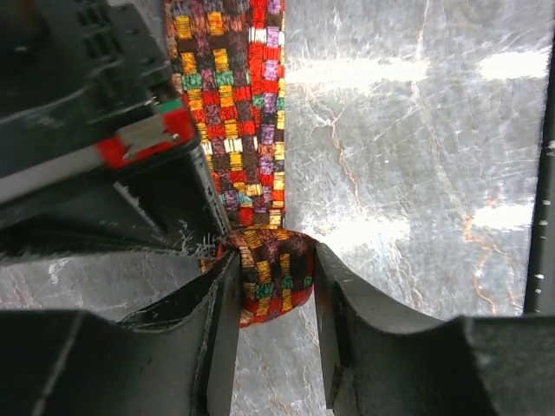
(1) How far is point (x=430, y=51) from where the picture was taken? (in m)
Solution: Depth: 0.166 m.
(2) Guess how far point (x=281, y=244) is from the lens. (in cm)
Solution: It's 13.9 cm away.
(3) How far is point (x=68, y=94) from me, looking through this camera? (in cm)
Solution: Approximately 6.1 cm.
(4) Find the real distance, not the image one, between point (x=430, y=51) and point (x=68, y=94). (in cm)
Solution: Roughly 16.3 cm in a straight line.
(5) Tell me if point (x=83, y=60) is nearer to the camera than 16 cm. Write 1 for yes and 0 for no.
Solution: 1
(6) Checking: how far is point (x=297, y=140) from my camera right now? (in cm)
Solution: Point (x=297, y=140) sits about 16.6 cm away.
